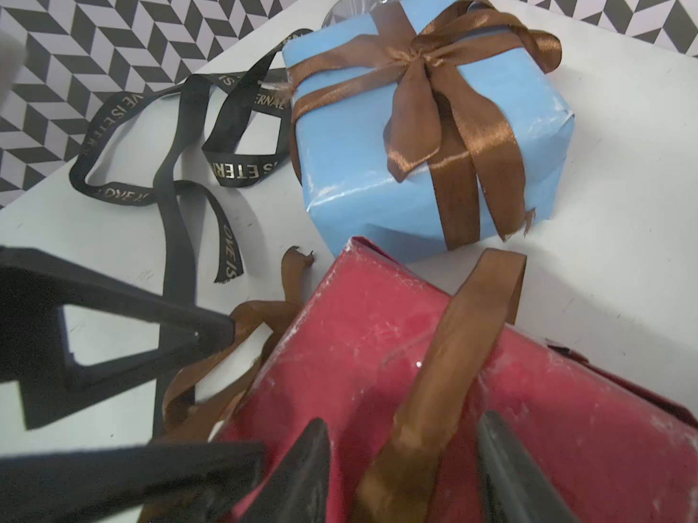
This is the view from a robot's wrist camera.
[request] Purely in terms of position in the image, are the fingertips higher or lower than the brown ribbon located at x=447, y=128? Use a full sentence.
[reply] In the image, the fingertips appear lower than the brown ribbon located at x=447, y=128.
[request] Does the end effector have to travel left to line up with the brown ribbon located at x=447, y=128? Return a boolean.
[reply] False
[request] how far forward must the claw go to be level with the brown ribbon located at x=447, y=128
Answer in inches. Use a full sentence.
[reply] The axial distance from the jaws to the brown ribbon located at x=447, y=128 is 4.2in.
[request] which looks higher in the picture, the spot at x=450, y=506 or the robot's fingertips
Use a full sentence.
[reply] In the picture, the robot's fingertips appear higher than the spot at x=450, y=506.
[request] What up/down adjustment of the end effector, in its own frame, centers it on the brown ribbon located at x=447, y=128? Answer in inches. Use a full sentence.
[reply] For the arm to point straight at the brown ribbon located at x=447, y=128, its up/down shift in the gripper frame is 2.6in up.
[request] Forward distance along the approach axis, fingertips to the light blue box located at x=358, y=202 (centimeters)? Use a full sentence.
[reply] In the pointing direction, the distance still to close between the jaws and the light blue box located at x=358, y=202 is 9.1cm.
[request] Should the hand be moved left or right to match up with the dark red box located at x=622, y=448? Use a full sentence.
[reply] Relative to the gripper, the dark red box located at x=622, y=448 is on the right.
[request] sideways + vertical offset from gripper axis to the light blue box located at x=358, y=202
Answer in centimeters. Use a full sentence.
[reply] The in-plane displacement from the gripper axis to the light blue box located at x=358, y=202 amounts to 1.5cm left and 3.5cm up.
